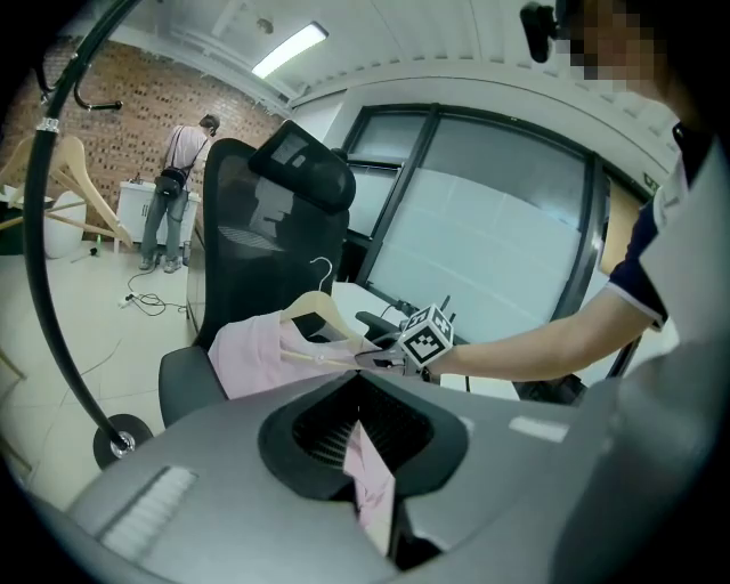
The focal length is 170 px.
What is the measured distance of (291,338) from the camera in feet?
1.077

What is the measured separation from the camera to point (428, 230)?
1384mm

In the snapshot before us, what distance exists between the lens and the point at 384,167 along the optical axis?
150.6cm

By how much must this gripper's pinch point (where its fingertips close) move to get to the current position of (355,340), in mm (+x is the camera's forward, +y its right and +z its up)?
(252, -18, -56)

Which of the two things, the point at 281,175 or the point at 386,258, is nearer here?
the point at 281,175

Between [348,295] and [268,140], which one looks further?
[348,295]

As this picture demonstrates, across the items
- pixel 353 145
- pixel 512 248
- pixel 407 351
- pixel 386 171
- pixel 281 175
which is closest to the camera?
pixel 407 351

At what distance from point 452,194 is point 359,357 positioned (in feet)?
5.048

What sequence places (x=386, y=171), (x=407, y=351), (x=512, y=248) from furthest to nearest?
(x=386, y=171) > (x=512, y=248) > (x=407, y=351)

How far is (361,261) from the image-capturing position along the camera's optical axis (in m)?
1.699

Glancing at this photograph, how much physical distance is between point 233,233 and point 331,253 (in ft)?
1.159

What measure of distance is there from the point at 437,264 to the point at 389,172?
102.7 cm

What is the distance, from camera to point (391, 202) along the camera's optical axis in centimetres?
146.5

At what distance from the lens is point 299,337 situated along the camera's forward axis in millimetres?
338

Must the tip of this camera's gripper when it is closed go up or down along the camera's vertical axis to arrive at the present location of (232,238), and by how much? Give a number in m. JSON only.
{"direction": "up", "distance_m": 0.179}

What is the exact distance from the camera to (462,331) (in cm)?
126.3

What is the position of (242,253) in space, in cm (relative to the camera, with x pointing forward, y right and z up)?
(39.4, -30.5, 9.3)

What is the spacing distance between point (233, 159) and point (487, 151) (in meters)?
1.892

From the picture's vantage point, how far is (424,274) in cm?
141.6

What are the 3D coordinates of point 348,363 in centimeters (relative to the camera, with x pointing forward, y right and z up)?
(35.3, -2.5, -15.8)

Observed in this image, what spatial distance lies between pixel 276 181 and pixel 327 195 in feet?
0.568

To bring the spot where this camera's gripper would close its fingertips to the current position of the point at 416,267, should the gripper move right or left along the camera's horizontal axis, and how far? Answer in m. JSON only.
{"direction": "right", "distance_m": 0.485}

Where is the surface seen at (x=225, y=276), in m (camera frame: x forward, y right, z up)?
(0.371, -0.340, 0.033)

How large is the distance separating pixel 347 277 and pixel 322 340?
1.152 metres

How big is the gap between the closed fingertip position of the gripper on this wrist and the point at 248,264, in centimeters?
44.8

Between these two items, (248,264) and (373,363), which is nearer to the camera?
(373,363)

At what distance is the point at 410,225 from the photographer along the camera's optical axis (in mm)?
1460
